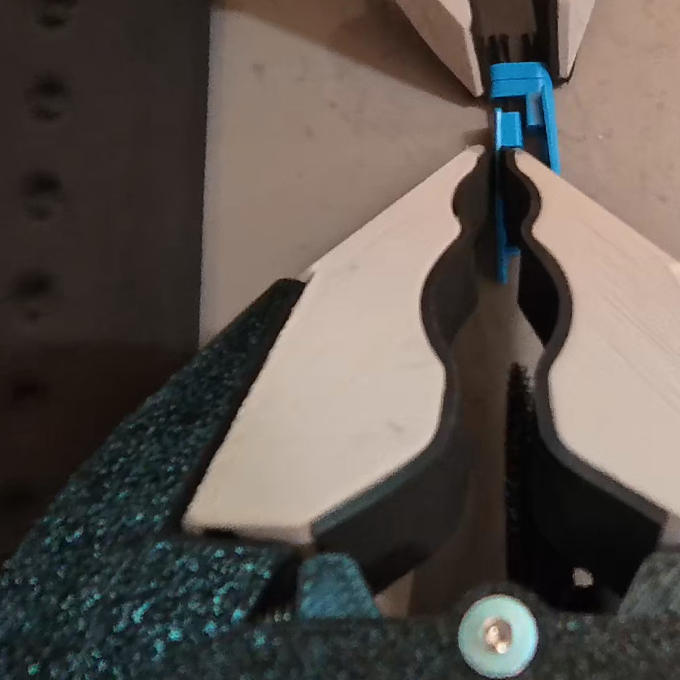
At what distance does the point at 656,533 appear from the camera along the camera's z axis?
0.206 feet

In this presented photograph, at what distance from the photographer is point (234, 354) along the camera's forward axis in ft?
0.295

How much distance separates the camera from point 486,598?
6.2cm

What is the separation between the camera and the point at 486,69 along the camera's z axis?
137 millimetres

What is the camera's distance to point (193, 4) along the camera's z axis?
0.159 meters

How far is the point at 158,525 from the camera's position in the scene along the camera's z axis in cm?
7.4

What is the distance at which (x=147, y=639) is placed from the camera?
66 millimetres

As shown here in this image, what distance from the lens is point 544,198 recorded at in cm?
10.4

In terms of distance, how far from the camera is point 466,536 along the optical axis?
0.513ft
